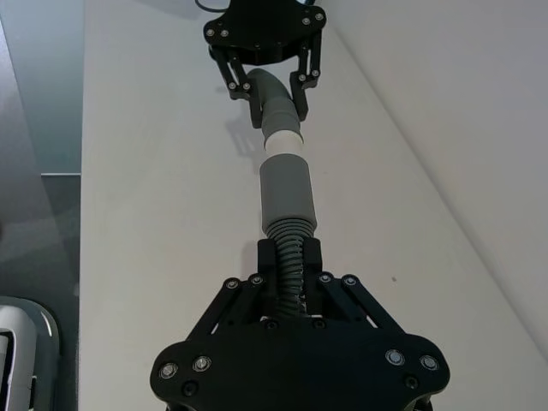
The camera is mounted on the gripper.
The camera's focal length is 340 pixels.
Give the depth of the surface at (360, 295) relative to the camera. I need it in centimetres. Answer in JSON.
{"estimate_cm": 14.1}
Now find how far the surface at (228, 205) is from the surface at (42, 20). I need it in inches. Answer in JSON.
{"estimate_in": 23.3}
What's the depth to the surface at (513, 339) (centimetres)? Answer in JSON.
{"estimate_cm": 35.5}
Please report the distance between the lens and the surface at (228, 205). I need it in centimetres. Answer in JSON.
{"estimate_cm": 33.8}
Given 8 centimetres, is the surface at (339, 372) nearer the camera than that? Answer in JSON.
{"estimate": false}
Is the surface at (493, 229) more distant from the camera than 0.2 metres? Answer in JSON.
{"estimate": true}
